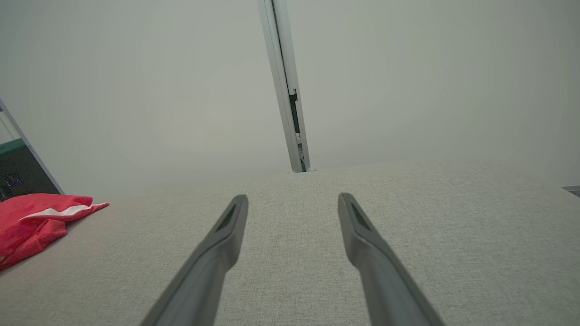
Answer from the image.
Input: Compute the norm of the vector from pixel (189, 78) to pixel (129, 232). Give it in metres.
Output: 0.480 metres
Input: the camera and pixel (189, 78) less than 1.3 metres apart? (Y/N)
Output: Y
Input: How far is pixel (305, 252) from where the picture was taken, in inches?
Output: 10.0 inches
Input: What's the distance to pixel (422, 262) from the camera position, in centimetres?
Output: 21.7 centimetres
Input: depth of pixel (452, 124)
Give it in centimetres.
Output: 65.4 centimetres
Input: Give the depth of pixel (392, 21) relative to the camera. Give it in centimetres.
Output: 56.4 centimetres
